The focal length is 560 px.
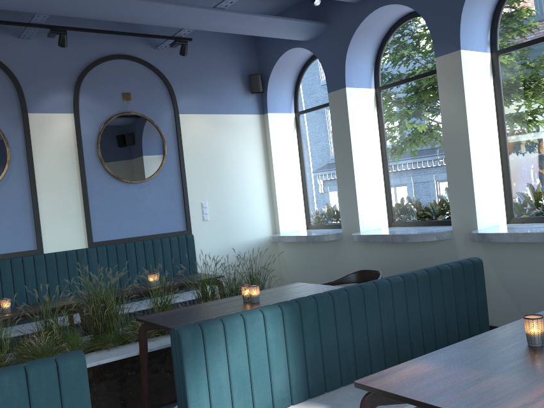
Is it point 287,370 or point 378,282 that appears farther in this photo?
point 378,282

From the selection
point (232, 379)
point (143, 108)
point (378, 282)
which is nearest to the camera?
point (232, 379)

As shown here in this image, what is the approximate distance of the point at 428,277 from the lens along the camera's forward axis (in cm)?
339

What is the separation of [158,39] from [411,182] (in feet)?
11.7

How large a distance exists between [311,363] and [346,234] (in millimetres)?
3970

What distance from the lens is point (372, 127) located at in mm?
6735

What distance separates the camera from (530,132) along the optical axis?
5.24 metres

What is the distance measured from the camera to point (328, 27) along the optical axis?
668 centimetres

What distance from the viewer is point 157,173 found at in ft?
23.0

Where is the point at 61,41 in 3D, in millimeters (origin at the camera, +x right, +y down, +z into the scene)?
(-2159, -1663, 5876)

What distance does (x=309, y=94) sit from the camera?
7859 mm

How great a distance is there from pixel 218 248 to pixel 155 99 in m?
2.06

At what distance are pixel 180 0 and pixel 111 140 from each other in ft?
5.99

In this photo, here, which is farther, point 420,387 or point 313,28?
point 313,28

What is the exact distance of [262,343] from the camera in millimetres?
2690

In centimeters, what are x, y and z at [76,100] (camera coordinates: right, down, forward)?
(-221, -117, 647)

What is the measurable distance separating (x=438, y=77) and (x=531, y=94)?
0.86 metres

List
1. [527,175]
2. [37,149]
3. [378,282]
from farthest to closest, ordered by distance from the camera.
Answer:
[37,149], [527,175], [378,282]

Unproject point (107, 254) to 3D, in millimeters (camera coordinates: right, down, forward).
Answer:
(-1878, 581, 6522)

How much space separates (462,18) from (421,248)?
2.26 metres

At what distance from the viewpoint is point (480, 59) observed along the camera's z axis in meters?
5.38

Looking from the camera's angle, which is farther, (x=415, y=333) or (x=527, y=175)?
(x=527, y=175)

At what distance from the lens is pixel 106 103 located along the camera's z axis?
21.9ft
